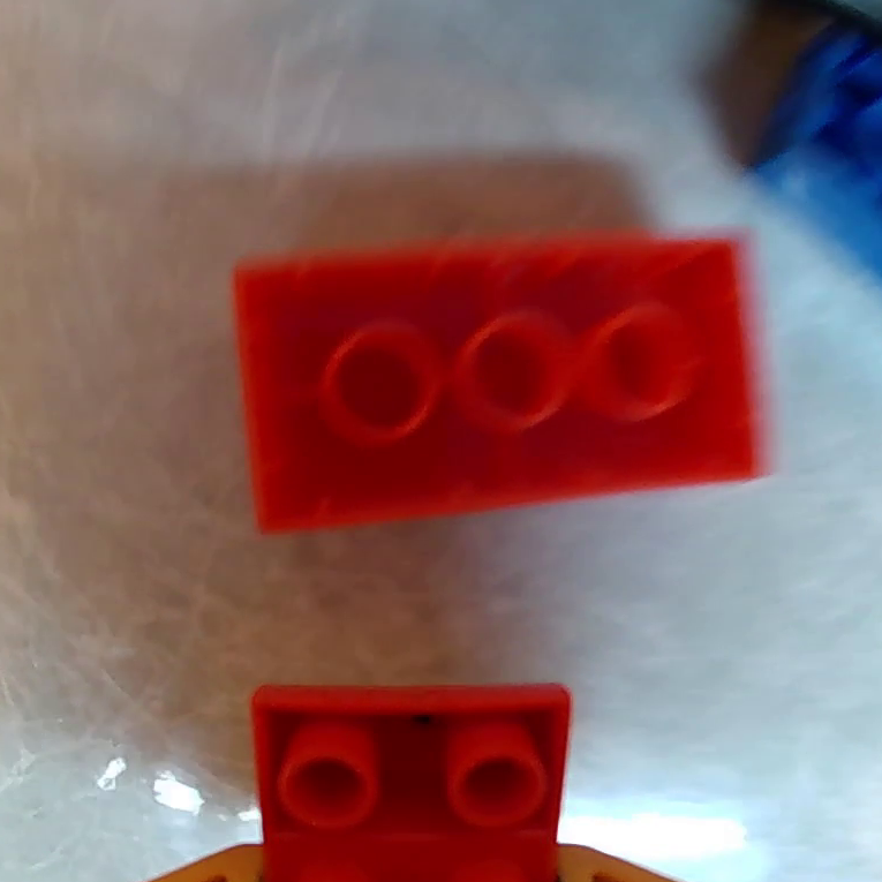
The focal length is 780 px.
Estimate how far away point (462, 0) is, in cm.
10.6
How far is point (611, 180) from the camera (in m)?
0.109
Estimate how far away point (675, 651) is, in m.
0.117
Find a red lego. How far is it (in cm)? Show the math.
Pixel: (451, 376)
Opposite edges: (484, 243), (510, 504)
Size in the image = √((510 − 484)² + (504 − 243)²) = 262 px
Actual size ≈ 3.1 cm
Depth = focal length × actual size / size in the image = 780 × 3.1 / 262 = 9.2 cm
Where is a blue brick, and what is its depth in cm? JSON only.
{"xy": [866, 147], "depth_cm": 8.9}
